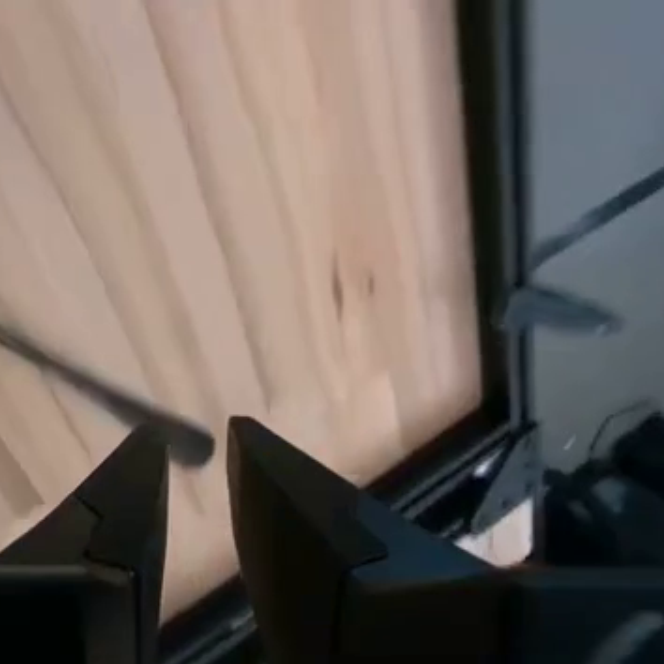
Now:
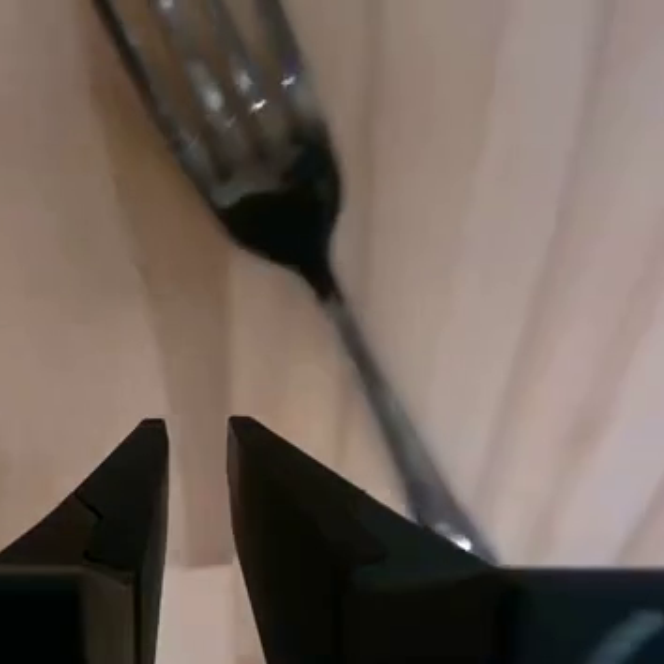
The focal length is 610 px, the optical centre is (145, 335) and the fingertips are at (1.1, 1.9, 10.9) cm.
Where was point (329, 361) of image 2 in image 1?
[20, 366]
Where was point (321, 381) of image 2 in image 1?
[24, 379]
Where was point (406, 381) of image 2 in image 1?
[69, 352]
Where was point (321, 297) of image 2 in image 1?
out of view
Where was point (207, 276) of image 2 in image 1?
out of view
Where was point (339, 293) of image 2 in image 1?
[0, 329]
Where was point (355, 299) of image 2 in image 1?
[10, 327]
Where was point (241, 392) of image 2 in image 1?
out of view
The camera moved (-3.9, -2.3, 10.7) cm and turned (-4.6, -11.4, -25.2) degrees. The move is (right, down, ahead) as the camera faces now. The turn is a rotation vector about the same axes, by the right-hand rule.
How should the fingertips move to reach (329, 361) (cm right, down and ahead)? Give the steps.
Match in image 1: (20, 366)
Lens distortion: small
With the camera's turn undone = (20, 366) rotated by (4.6, 11.4, 25.2) degrees = (148, 289)
Shift in x = 148 - 329 = -181 px
Pixels from centre = 148 - 145 = 3 px
Depth = (focal length * move right - pixels from centre * move ahead) / shift = (610 * (-3.9) - 3 * 10.7) / (-181) = (-2379 - 32.1) / (-181) = -2411.1 / (-181) = 13.3 cm
Right of the camera = (x - centre x) * depth / focal length = (329 - 145) * 13.3 / 610 = 4.0 cm
Down from the camera = (y - centre y) * depth / focal length = (361 - 335) * 13.3 / 610 = 0.6 cm
From the fingertips = (right, down, depth) - fingertips = (4.0, 0.6, 13.3) - (1.1, 1.9, 10.9) = (2.9, -1.3, 2.4) cm
Between the fingers? no
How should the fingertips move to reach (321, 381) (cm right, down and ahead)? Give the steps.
Match in image 1: (24, 379)
Lens distortion: small
With the camera's turn undone = (24, 379) rotated by (4.6, 11.4, 25.2) degrees = (147, 302)
Shift in x = 147 - 321 = -174 px
Pixels from centre = 147 - 145 = 2 px
Depth = (focal length * move right - pixels from centre * move ahead) / shift = (610 * (-3.9) - 2 * 10.7) / (-174) = (-2379 - 21.4) / (-174) = -2400.4 / (-174) = 13.8 cm
Right of the camera = (x - centre x) * depth / focal length = (321 - 145) * 13.8 / 610 = 4.0 cm
Down from the camera = (y - centre y) * depth / focal length = (381 - 335) * 13.8 / 610 = 1.0 cm
From the fingertips = (right, down, depth) - fingertips = (4.0, 1.0, 13.8) - (1.1, 1.9, 10.9) = (2.9, -0.9, 2.9) cm
Between the fingers? no
